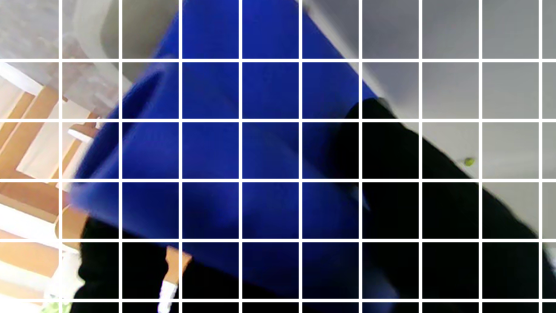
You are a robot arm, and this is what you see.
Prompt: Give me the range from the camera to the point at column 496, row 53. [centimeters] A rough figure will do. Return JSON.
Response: {"result_cm": 12}

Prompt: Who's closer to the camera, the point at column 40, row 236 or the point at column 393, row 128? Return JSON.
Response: {"result": "point at column 393, row 128"}

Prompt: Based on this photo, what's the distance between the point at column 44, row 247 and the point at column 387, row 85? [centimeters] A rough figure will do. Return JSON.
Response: {"result_cm": 31}

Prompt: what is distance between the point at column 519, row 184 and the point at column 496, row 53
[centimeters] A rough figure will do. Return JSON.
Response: {"result_cm": 9}

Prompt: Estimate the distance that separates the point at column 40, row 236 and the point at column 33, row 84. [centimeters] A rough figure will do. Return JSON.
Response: {"result_cm": 14}

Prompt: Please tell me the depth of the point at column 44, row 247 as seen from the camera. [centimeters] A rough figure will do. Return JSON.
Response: {"result_cm": 29}

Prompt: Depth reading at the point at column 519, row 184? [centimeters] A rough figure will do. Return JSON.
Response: {"result_cm": 18}

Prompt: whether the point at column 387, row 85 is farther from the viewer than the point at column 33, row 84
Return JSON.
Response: {"result": false}

